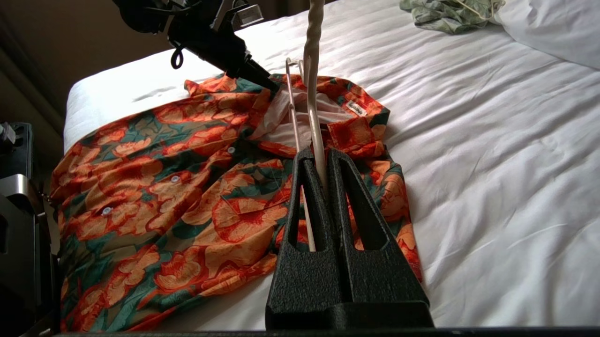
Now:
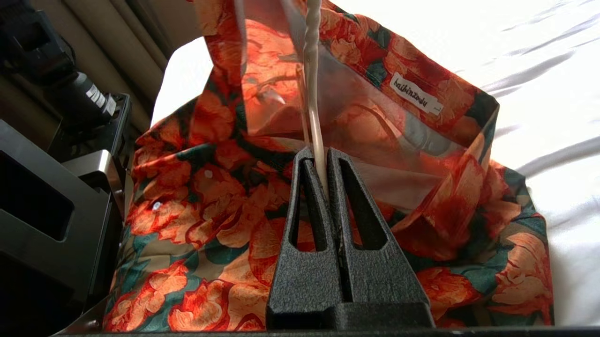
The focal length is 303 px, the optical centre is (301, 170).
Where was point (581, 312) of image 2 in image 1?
[424, 210]
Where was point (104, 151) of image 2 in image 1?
[19, 176]
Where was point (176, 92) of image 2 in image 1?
[93, 119]
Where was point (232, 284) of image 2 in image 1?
[206, 246]
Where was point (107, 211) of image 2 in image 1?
[35, 232]
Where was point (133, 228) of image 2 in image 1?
[81, 235]
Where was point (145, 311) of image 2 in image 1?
[125, 286]
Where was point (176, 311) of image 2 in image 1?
[159, 276]
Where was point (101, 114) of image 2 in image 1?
[3, 141]
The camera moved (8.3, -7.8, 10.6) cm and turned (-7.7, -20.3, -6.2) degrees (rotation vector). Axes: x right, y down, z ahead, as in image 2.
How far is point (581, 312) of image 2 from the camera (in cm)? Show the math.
In image 1: (424, 210)
Lens distortion: small
Without the rotation = (424, 210) rotated by (7.7, 20.3, 6.2) degrees = (570, 196)
Parallax in y = 196 - 312 = -116 px
Pixels from centre = 196 - 170 = 26 px
Depth = (focal length * move down - pixels from centre * move ahead) / parallax = (303 * (-7.8) - 26 * 10.6) / (-116) = (-2363.4 - 275.6) / (-116) = -2639 / (-116) = 22.8 cm
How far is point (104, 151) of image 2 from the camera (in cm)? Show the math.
In image 1: (19, 176)
Lens distortion: small
Without the rotation = (19, 176) rotated by (7.7, 20.3, 6.2) degrees = (175, 118)
Parallax in x = 175 - 104 = 71 px
Pixels from centre = 175 - 301 = -126 px
Depth = (focal length * move right - pixels from centre * move ahead) / parallax = (303 * 8.3 - (-126) * 10.6) / 71 = (2514.9 - (-1335.6)) / 71 = 3850.5 / 71 = 54.2 cm
